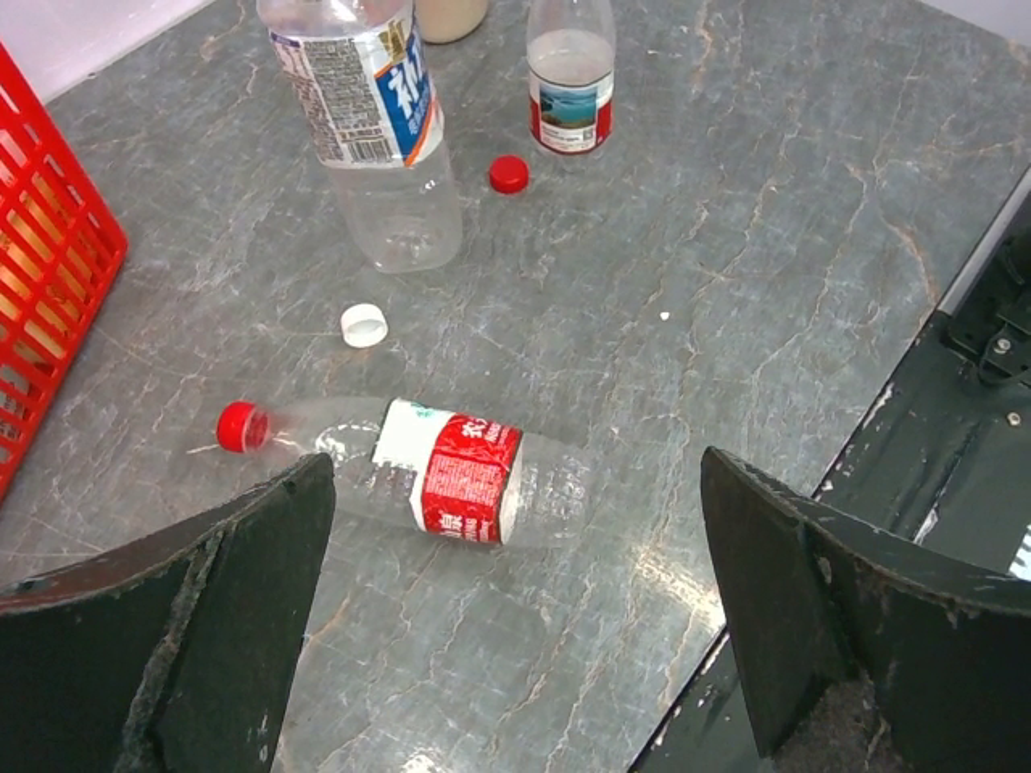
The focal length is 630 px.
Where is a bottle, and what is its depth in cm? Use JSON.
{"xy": [348, 55], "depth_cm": 28.2}
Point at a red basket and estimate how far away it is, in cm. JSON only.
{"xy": [62, 240], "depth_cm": 40.7}
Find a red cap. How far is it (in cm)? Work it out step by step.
Location: (509, 173)
Edge pixels: (488, 174), (529, 174)
Apparent span = 529 − 488 = 41 px
Real span ≈ 3.2 cm
Depth = focal length × real span / apparent span = 630 × 3.2 / 41 = 49.2 cm
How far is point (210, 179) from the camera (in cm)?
51.8
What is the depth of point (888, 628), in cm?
7.4
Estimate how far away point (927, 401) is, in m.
0.428
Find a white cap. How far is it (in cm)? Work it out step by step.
Location: (363, 326)
Edge pixels: (341, 332), (384, 318)
Apparent span = √((384 − 341)² + (332 − 318)²) = 45 px
Real span ≈ 3.1 cm
Depth = focal length × real span / apparent span = 630 × 3.1 / 45 = 43.4 cm
